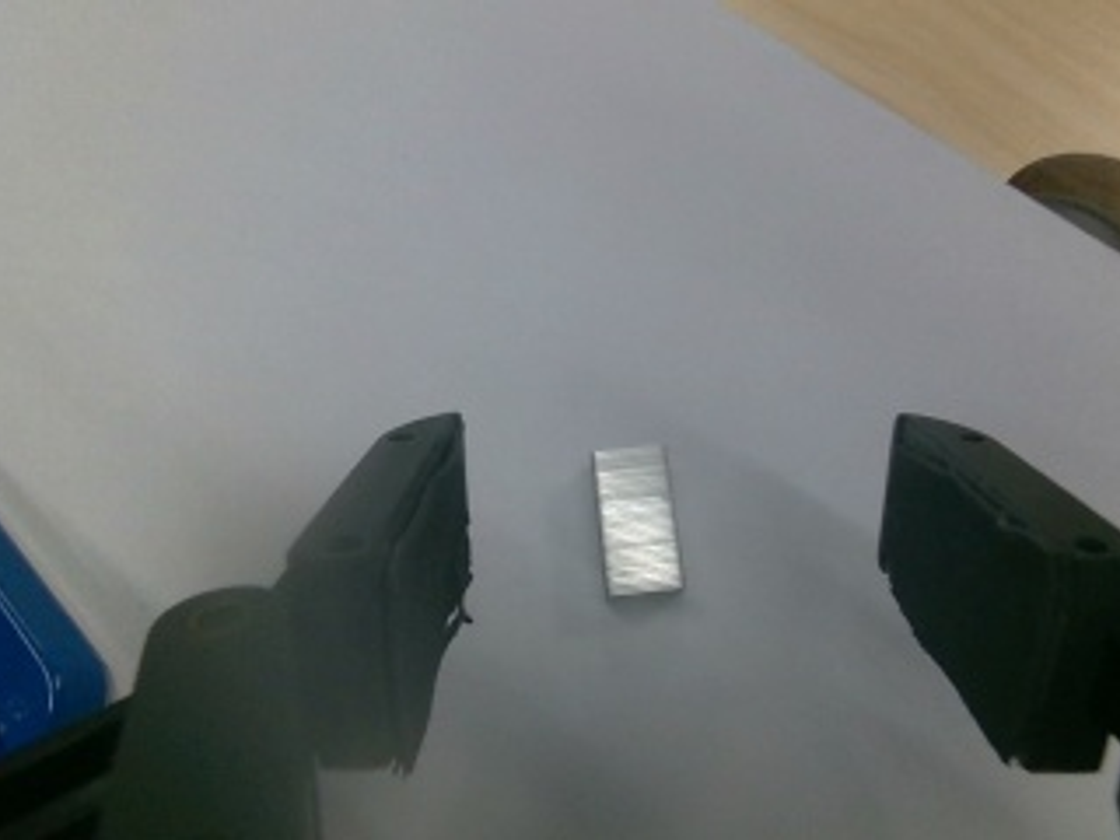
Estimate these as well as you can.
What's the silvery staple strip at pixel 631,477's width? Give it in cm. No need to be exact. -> 1 cm.
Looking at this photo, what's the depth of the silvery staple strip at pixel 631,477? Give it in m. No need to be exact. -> 0.13 m.
